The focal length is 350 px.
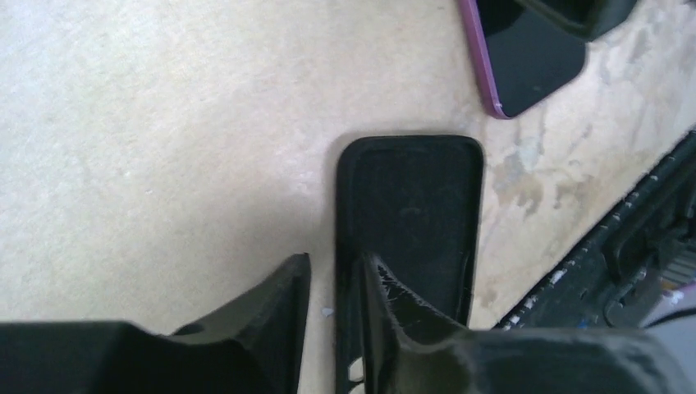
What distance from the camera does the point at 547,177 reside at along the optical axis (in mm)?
212

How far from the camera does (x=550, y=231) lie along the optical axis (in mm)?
227

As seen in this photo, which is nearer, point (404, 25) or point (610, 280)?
point (404, 25)

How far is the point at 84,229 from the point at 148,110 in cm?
4.4

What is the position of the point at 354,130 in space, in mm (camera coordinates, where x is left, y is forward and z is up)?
(0, 147, 29)

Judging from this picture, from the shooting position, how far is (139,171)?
116mm

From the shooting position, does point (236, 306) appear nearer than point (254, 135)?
Yes

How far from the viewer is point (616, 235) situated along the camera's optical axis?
25.4cm

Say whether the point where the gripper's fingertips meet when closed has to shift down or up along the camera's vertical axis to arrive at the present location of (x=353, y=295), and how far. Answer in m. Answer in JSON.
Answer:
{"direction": "down", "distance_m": 0.019}

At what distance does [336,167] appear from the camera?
0.148m

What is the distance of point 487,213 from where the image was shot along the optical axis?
7.73 inches

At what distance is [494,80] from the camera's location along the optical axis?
0.525 ft

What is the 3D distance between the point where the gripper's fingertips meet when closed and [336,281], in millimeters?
18

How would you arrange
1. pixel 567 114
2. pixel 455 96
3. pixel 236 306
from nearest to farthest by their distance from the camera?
pixel 236 306, pixel 455 96, pixel 567 114

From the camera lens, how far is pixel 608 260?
0.258 meters

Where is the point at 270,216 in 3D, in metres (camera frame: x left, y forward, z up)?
(0.033, 0.140, -0.006)

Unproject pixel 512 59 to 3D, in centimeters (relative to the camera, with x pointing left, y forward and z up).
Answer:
(-7.3, 16.1, 6.5)

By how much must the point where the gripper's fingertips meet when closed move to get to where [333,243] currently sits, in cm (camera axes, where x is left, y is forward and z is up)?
(0.1, 0.8, 0.6)

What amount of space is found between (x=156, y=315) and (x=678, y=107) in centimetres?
35.8

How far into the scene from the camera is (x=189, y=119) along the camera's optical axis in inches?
4.69

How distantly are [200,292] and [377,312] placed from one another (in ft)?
0.271

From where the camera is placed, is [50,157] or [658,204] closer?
[50,157]

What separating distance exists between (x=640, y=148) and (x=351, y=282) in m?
0.238

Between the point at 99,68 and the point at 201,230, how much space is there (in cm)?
6.0

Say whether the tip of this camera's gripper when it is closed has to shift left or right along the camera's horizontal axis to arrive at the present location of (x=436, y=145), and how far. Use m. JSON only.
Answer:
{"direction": "right", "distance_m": 0.046}

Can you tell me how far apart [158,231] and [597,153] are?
255mm

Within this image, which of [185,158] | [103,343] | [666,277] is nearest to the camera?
[103,343]
